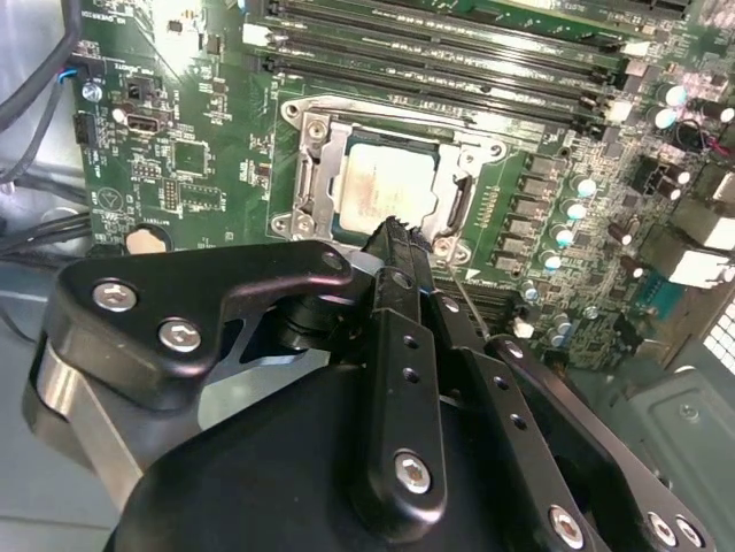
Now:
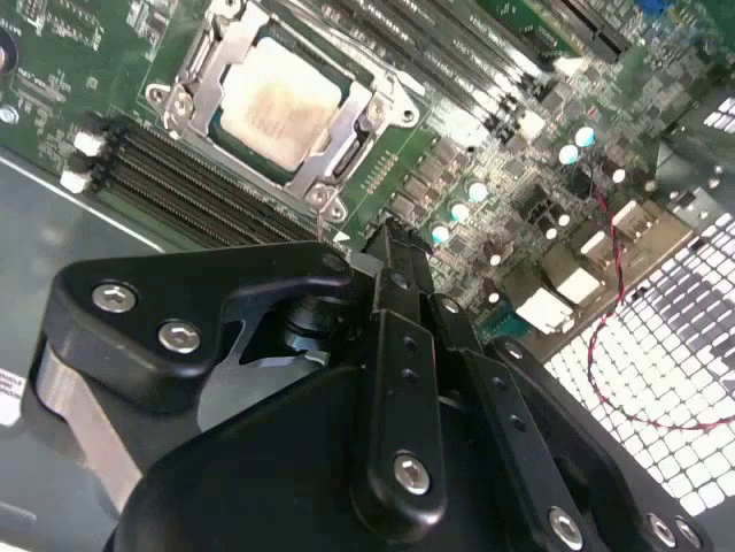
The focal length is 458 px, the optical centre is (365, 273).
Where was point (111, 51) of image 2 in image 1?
[236, 206]
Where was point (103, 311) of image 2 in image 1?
on the gripper
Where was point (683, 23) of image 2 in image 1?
out of view
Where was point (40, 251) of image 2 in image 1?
hidden
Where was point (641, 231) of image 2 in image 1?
out of view
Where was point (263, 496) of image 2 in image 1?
on the gripper
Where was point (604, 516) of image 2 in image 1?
on the gripper
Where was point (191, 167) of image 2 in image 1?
hidden
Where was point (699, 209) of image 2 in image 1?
out of view
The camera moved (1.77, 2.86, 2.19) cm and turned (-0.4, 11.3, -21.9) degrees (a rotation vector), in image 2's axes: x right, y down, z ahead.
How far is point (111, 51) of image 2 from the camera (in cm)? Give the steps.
In image 1: (236, 206)
Lens distortion: small
Without the rotation = (236, 206) rotated by (0.4, -11.3, 21.9) degrees = (172, 133)
Shift in y = 133 - 51 = 82 px
Pixels from centre = 133 - 273 = -140 px
Depth = (focal length × move down - pixels from centre × move ahead) / shift = (458 × 2.86 - (-140) × 2.19) / 82 = (1309.88 - (-306.6)) / 82 = 1616.48 / 82 = 19.7 cm
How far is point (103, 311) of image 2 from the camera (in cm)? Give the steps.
In image 1: it moves with the camera, so can't triangulate
Depth by eye ≈ 6.7 cm
